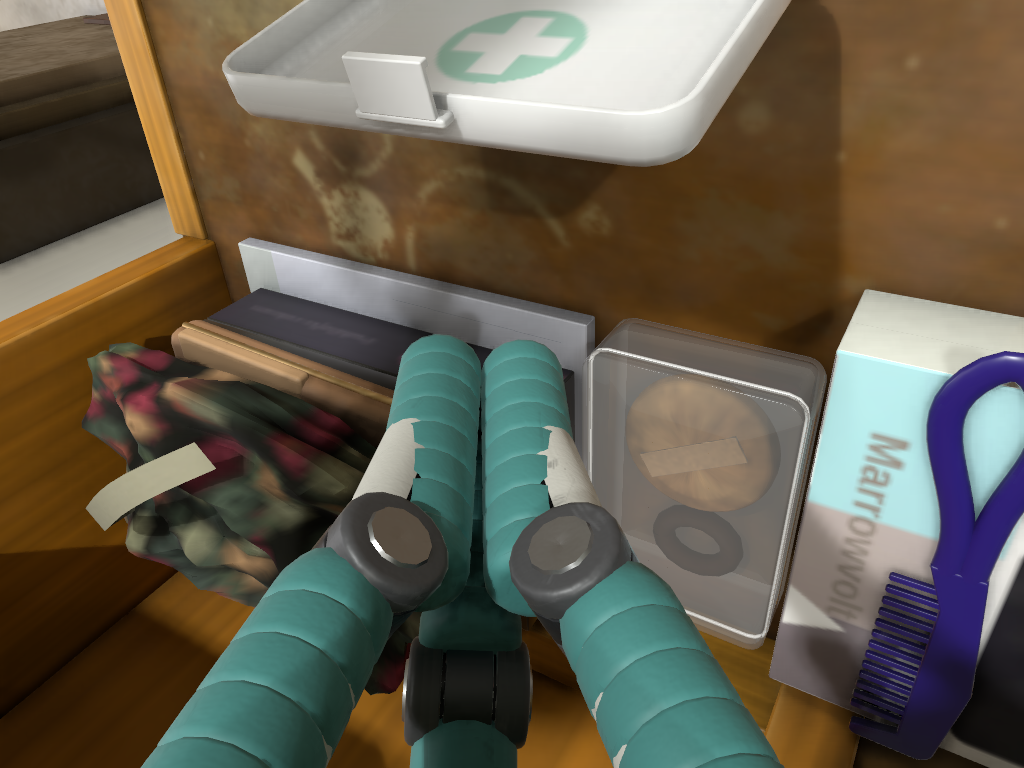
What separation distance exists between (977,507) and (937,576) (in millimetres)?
29

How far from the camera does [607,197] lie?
300mm

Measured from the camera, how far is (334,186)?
0.371m

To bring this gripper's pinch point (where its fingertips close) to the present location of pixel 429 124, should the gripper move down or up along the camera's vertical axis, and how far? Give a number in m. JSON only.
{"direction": "up", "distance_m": 0.065}

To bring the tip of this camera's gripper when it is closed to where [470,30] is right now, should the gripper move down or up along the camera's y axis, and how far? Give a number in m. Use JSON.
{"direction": "up", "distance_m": 0.108}

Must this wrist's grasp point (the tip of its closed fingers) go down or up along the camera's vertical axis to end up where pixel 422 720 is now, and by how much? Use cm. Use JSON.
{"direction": "down", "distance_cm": 3.6}

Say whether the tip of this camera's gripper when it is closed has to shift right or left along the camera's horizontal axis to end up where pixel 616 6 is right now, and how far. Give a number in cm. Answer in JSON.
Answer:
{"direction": "right", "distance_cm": 3.5}

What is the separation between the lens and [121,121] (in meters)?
1.124

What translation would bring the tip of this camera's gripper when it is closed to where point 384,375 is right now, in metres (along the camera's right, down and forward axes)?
(-0.051, -0.010, 0.216)

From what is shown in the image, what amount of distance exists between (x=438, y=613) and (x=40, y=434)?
0.351 metres

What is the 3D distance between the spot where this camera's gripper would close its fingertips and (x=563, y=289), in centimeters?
21.0

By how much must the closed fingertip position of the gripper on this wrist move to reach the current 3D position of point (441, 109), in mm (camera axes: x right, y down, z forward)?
(-11, -69, 49)

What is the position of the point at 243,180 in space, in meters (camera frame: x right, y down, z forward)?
(-0.137, -0.104, 0.402)

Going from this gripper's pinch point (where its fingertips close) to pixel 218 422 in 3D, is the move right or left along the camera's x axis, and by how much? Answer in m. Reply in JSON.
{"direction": "left", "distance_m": 0.109}

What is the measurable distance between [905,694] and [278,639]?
0.283m

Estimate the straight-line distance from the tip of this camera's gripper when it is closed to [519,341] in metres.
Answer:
0.015

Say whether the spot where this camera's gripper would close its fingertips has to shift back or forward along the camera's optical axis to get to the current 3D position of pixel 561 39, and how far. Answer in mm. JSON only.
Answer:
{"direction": "forward", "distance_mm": 82}

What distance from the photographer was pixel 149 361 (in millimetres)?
340

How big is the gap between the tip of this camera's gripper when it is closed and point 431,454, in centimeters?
2.5

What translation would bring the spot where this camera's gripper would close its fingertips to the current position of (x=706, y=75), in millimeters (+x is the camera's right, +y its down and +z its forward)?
(45, -69, 31)
